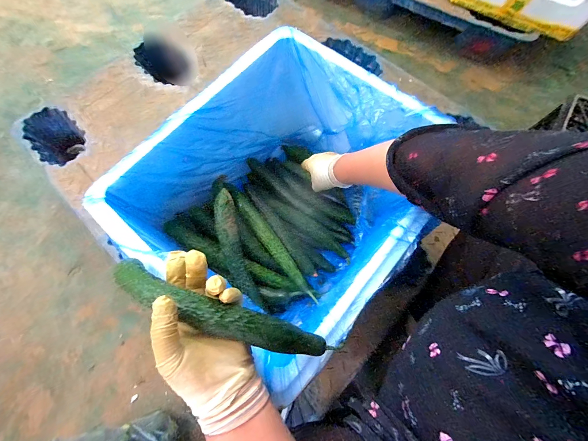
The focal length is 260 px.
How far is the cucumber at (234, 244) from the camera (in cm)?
46.8
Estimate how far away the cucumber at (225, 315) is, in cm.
27.0
